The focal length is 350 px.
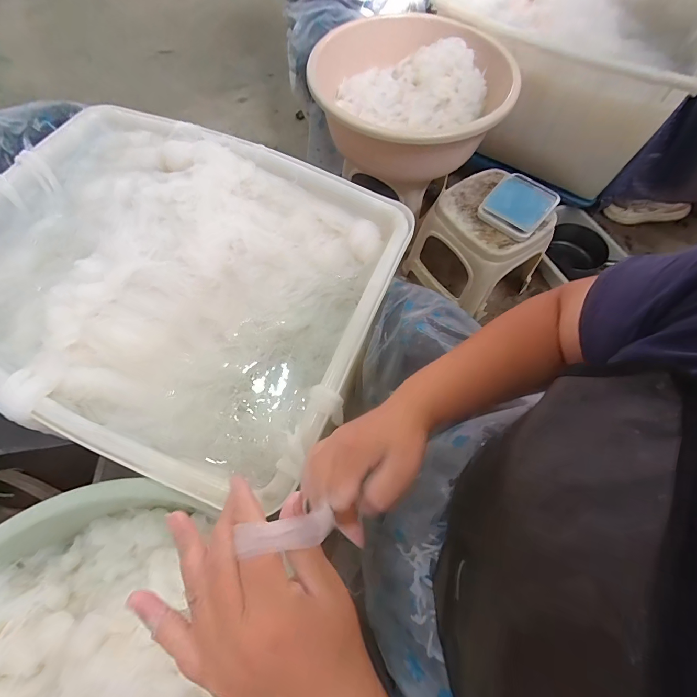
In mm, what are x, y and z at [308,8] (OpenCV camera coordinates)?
(-108, -918, 934)

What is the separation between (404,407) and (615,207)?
122.9cm

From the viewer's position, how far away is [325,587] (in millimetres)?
218

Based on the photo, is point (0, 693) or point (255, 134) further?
point (255, 134)

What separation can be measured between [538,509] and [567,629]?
0.056 m

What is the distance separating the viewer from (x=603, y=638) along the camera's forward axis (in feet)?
0.499

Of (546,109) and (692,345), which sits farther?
(546,109)

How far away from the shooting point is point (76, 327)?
493 millimetres

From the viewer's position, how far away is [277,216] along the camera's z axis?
0.589m

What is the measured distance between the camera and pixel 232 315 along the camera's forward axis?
524mm

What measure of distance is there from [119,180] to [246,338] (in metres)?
0.388

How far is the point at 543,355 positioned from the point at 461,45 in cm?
90.8

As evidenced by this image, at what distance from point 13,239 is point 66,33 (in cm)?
151.1

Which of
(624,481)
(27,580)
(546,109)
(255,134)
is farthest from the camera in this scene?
(255,134)

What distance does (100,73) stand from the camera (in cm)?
148.1

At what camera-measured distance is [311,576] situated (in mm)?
220

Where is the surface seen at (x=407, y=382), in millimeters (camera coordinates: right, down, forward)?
(58, 33, 344)

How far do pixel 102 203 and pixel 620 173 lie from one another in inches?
51.39

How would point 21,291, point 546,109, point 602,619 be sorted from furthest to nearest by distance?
point 546,109
point 21,291
point 602,619

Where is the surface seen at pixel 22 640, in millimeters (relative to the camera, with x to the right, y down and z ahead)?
(-321, 287, 354)

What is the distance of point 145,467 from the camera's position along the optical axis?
0.406 meters

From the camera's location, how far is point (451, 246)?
2.703ft

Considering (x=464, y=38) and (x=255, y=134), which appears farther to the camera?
(x=255, y=134)
